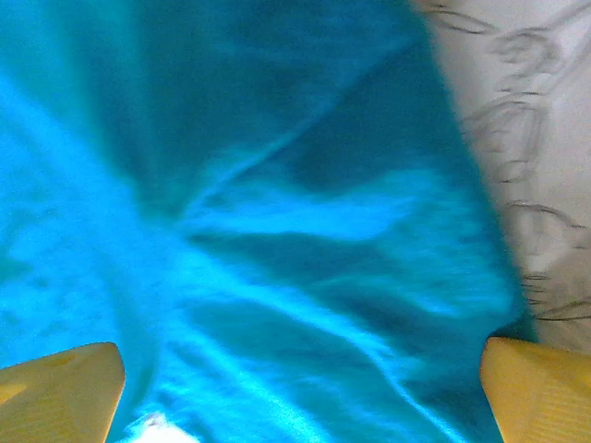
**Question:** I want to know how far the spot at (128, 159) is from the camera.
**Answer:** 12.5 centimeters

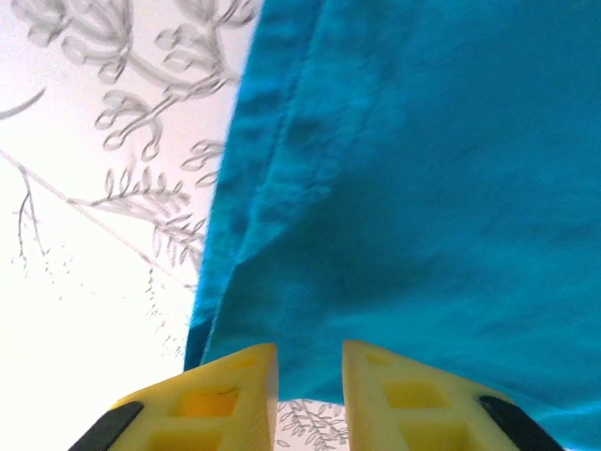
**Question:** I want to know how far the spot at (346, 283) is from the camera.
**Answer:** 11.2 centimeters

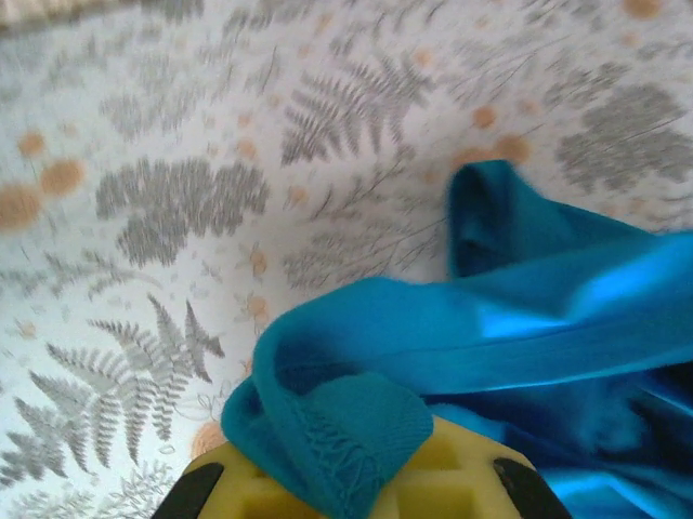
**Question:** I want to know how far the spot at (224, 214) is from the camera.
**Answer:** 32.8 centimeters

